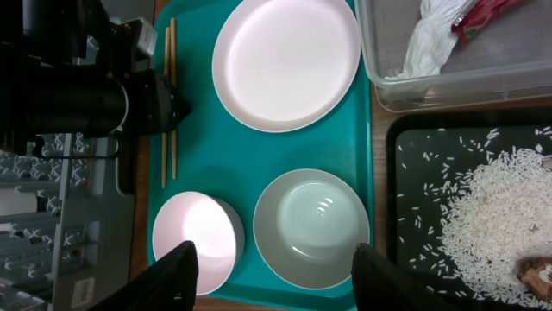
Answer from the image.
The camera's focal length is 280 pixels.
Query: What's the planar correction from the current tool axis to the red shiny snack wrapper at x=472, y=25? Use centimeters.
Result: right: 18.2 cm, up: 7.3 cm
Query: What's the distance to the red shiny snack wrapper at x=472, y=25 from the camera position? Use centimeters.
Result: 25.5 cm
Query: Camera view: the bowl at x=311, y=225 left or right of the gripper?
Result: right
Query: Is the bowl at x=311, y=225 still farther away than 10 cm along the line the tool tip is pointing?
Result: yes
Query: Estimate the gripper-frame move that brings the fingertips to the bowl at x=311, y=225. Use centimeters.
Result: right: 4.3 cm, down: 13.6 cm, forward: 18.6 cm
